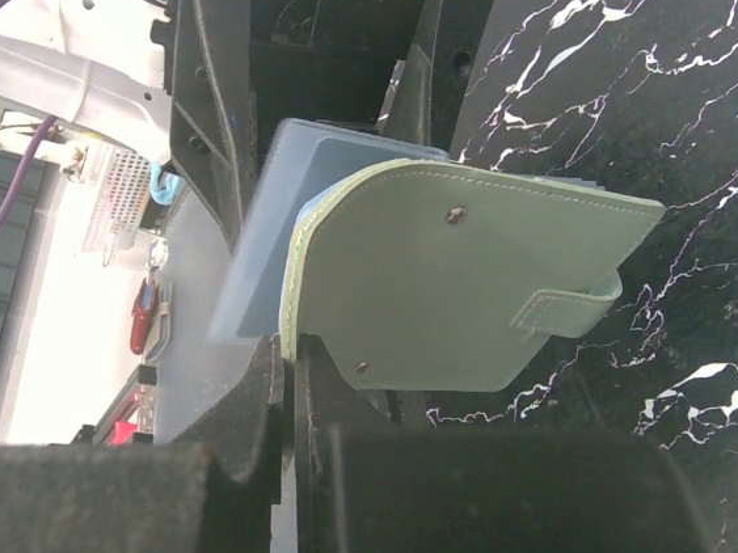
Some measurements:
Operator: Which object lies further away from the lens, pixel column 30, row 244 or pixel column 50, row 405?
Robot: pixel column 30, row 244
Operator: Distance from camera to pixel column 226, row 266 minus distance to pixel column 438, row 303: what is it? Round it.
Robot: about 20 inches
Operator: Can you tell how far pixel column 660, row 240 is from the camera? Round it.
Robot: about 10 inches
Operator: Estimate how far from the lens pixel column 597, row 101 is. Round it.
Robot: about 12 inches
Operator: how far is pixel column 438, row 303 from pixel column 660, row 240 in real life
Round it.
Robot: about 5 inches
Operator: How far are pixel column 226, row 266 and pixel column 597, row 101 from each other? Round it.
Robot: about 20 inches
